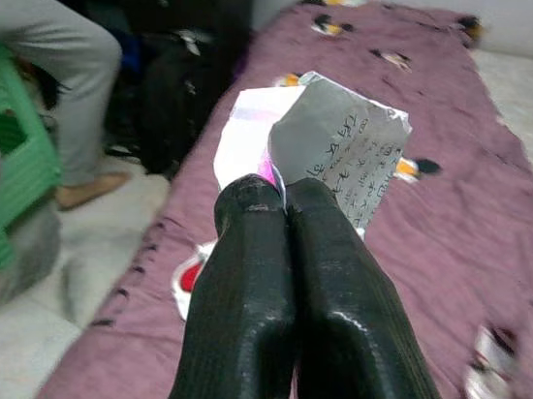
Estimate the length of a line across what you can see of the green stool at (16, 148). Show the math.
Real size ≈ 44.6 cm
Endpoints: (3, 267), (24, 82)
Size in the image = √((24 - 3)² + (267 - 82)²) = 186 px
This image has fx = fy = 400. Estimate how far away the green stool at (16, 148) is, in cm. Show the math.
Distance = focal length · real size / size in the image = 400 · 44.6 / 186 = 95.9 cm
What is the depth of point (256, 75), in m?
0.938
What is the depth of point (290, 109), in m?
0.111
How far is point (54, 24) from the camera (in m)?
0.866
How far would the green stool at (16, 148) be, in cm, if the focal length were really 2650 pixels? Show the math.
Distance = focal length · real size / size in the image = 2650 · 44.6 / 186 = 635.4 cm
